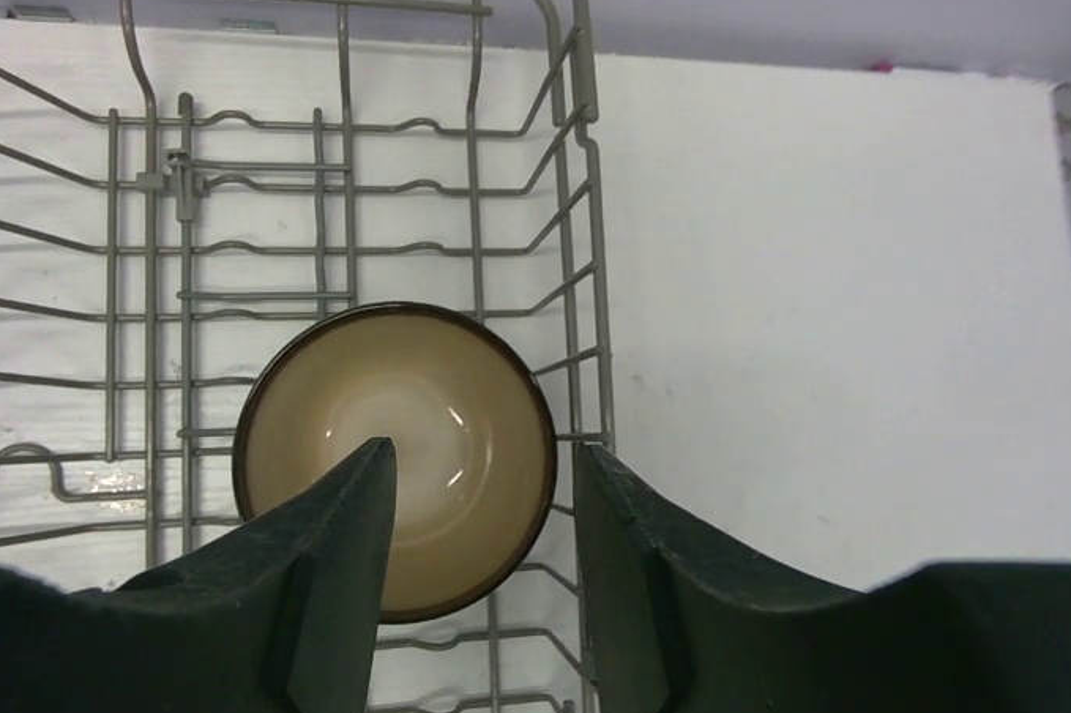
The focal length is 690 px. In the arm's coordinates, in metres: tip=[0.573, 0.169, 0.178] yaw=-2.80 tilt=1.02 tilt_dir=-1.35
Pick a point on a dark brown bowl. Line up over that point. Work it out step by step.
Dark brown bowl: pixel (448, 418)
Spot straight below the gripper: (419, 459)
Gap right in the picture ~ 0.011 m
Gap up in the picture ~ 0.017 m
Picture right, in the arm's axes = (cos(yaw), sin(yaw)) = (cos(-2.80), sin(-2.80)) = (-0.942, -0.335)
Picture up, in the arm's axes = (-sin(yaw), cos(yaw)) = (0.335, -0.942)
Move = gap right * picture right + gap up * picture up = 0.011 * (-0.942, -0.335) + 0.017 * (0.335, -0.942) = (-0.005, -0.020) m
Target = tip + move = (0.573, 0.169) + (-0.005, -0.020) = (0.568, 0.149) m
Length of the move = sqrt((-0.005)**2 + (-0.020)**2) = 0.021 m
Lined up already (within 0.02 m)? 0.021 >= 0.02, so no
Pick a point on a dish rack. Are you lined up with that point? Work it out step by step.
Dish rack: pixel (149, 229)
Spot straight below the gripper: (419, 459)
Gap right in the picture ~ -0.116 m
Gap up in the picture ~ 0.098 m
Picture right, in the arm's axes = (cos(yaw), sin(yaw)) = (cos(-2.80), sin(-2.80)) = (-0.942, -0.335)
Picture up, in the arm's axes = (-sin(yaw), cos(yaw)) = (0.335, -0.942)
Move = gap right * picture right + gap up * picture up = -0.116 * (-0.942, -0.335) + 0.098 * (0.335, -0.942) = (0.142, -0.053) m
Target = tip + move = (0.573, 0.169) + (0.142, -0.053) = (0.715, 0.116) m
Length of the move = sqrt(0.142**2 + (-0.053)**2) = 0.152 m
Lined up (within 0.02 m)? 0.152 >= 0.02, so no
